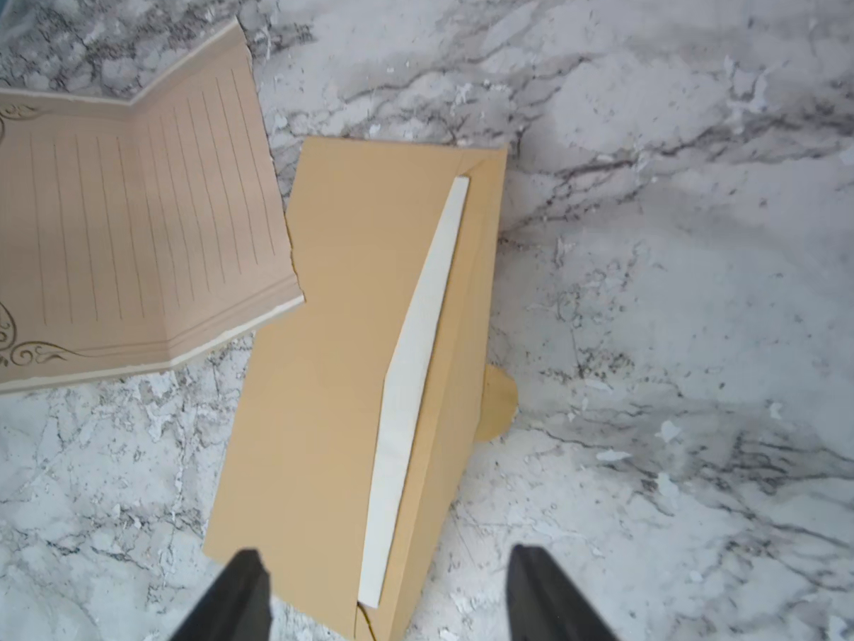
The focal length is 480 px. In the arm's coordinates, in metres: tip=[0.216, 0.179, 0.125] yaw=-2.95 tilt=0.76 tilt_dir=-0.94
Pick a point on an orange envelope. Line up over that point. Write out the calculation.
Orange envelope: pixel (371, 190)
Spot straight below the gripper: (484, 494)
Gap right in the picture ≈ -0.051 m
Gap up in the picture ≈ 0.136 m
Picture right, in the arm's axes = (cos(yaw), sin(yaw)) = (cos(-2.95), sin(-2.95)) = (-0.982, -0.190)
Picture up, in the arm's axes = (-sin(yaw), cos(yaw)) = (0.190, -0.982)
Move = gap right * picture right + gap up * picture up = -0.051 * (-0.982, -0.190) + 0.136 * (0.190, -0.982) = (0.076, -0.124) m
New position = tip + move = (0.216, 0.179) + (0.076, -0.124) = (0.292, 0.055) m
Length of the move = sqrt(0.076^2 + (-0.124)^2) = 0.145 m
Lined up before moving (within 0.02 m)? 0.145 >= 0.02, so no
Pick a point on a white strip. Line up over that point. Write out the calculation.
White strip: pixel (404, 384)
Spot straight below the gripper: (484, 494)
Gap right in the picture ≈ -0.035 m
Gap up in the picture ≈ 0.044 m
Picture right, in the arm's axes = (cos(yaw), sin(yaw)) = (cos(-2.95), sin(-2.95)) = (-0.982, -0.190)
Picture up, in the arm's axes = (-sin(yaw), cos(yaw)) = (0.190, -0.982)
Move = gap right * picture right + gap up * picture up = -0.035 * (-0.982, -0.190) + 0.044 * (0.190, -0.982) = (0.043, -0.037) m
New position = tip + move = (0.216, 0.179) + (0.043, -0.037) = (0.259, 0.142) m
Length of the move = sqrt(0.043^2 + (-0.037)^2) = 0.057 m
Lined up before moving (within 0.02 m)? 0.057 >= 0.02, so no
